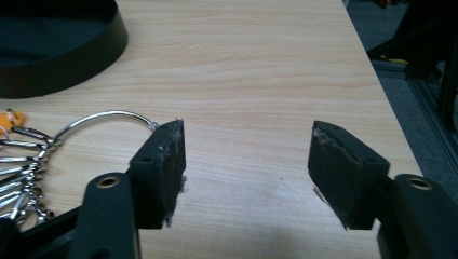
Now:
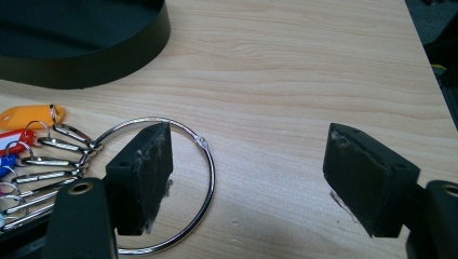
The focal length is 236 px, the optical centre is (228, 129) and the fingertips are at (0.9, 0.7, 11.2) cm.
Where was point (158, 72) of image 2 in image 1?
[116, 75]
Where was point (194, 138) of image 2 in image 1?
[148, 124]
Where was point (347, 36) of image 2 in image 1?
[290, 28]
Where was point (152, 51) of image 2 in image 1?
[110, 55]
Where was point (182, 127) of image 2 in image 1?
[138, 117]
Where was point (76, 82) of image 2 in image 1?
[35, 89]
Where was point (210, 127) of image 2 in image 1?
[163, 115]
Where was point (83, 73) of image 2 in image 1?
[42, 80]
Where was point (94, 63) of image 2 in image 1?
[52, 69]
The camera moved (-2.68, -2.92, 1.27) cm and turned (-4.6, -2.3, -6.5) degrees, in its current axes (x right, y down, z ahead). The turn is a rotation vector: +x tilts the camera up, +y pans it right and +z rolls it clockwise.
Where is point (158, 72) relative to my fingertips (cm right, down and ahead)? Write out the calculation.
Match in image 1: (116, 75)
Lens distortion: small
Corrected for the turn = (116, 75) rotated by (4.6, 2.3, 6.5) degrees = (133, 44)
Parallax in y = 44 - 72 = -28 px
Pixels from centre = 44 - 129 = -85 px
Depth = (focal length * move down - pixels from centre * move ahead) / parallax = (236 * (-2.92) - (-85) * 1.27) / (-28) = (-689.12 - (-107.95)) / (-28) = -581.17 / (-28) = 20.8 cm
Right of the camera = (x - centre x) * depth / focal length = (158 - 228) * 20.8 / 236 = -6.2 cm
Down from the camera = (y - centre y) * depth / focal length = (72 - 129) * 20.8 / 236 = -5.0 cm
From the fingertips = (right, down, depth) - fingertips = (-6.2, -5.0, 20.8) - (0.9, 0.7, 11.2) = (-7.1, -5.7, 9.6) cm
Between the fingers? no
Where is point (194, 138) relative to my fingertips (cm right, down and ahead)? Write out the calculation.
Match in image 1: (148, 124)
Lens distortion: small
Corrected for the turn = (148, 124) rotated by (4.6, 2.3, 6.5) degrees = (160, 97)
Parallax in y = 97 - 138 = -41 px
Pixels from centre = 97 - 129 = -32 px
Depth = (focal length * move down - pixels from centre * move ahead) / parallax = (236 * (-2.92) - (-32) * 1.27) / (-41) = (-689.12 - (-40.64)) / (-41) = -648.48 / (-41) = 15.8 cm
Right of the camera = (x - centre x) * depth / focal length = (194 - 228) * 15.8 / 236 = -2.3 cm
Down from the camera = (y - centre y) * depth / focal length = (138 - 129) * 15.8 / 236 = 0.6 cm
From the fingertips = (right, down, depth) - fingertips = (-2.3, 0.6, 15.8) - (0.9, 0.7, 11.2) = (-3.2, -0.1, 4.6) cm
Between the fingers? no
